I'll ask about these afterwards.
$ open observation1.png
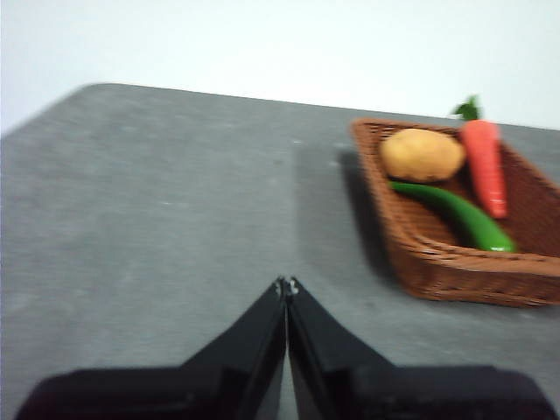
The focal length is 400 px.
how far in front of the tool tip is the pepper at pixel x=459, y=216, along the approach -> Approx. 235 millimetres.
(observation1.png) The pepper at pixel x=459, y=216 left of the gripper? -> No.
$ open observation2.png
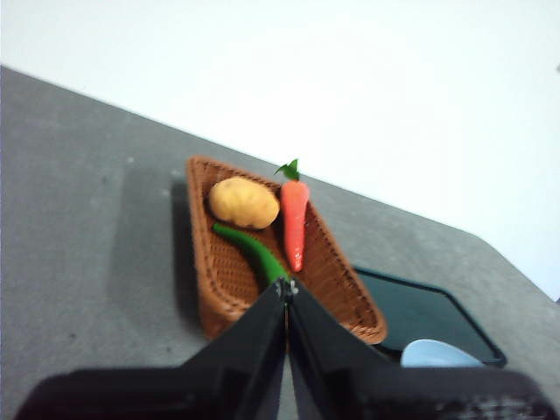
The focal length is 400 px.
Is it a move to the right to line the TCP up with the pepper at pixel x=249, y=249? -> No.
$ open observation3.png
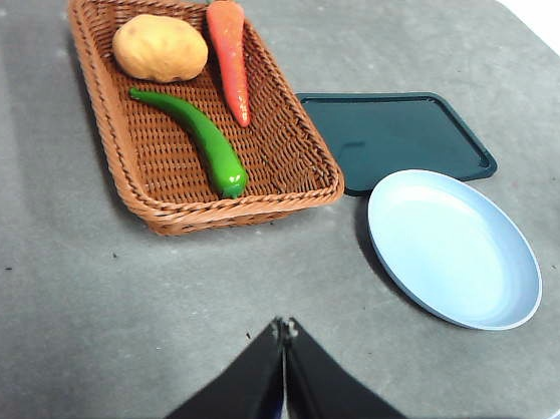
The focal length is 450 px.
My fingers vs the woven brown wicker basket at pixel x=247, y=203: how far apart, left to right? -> Left: 29 millimetres.
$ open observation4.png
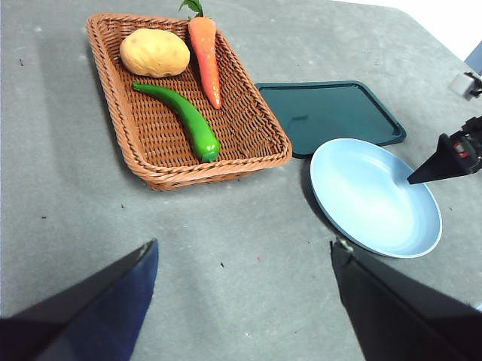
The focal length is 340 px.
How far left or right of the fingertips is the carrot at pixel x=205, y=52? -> Left: 58 millimetres.
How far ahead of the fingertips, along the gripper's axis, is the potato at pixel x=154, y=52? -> Approx. 368 millimetres.
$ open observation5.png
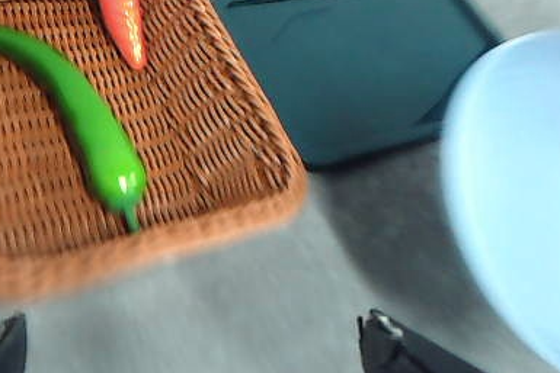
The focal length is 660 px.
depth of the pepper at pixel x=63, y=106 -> Approx. 373 millimetres.
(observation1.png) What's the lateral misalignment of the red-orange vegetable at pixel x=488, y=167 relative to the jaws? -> Right: 226 millimetres.
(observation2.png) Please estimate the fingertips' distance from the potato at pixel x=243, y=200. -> Approx. 369 millimetres.
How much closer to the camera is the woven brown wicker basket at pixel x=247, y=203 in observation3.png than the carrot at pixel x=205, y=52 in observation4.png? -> 133 millimetres.
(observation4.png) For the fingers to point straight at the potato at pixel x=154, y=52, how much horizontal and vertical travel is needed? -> Left: 122 millimetres / up: 73 millimetres.
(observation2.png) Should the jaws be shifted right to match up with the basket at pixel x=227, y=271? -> No.
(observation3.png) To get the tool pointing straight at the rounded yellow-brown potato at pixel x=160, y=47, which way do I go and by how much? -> Left: 120 millimetres / up: 93 millimetres.
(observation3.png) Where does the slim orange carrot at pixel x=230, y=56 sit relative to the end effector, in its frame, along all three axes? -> Left: 57 millimetres / up: 86 millimetres / forward: 402 millimetres.
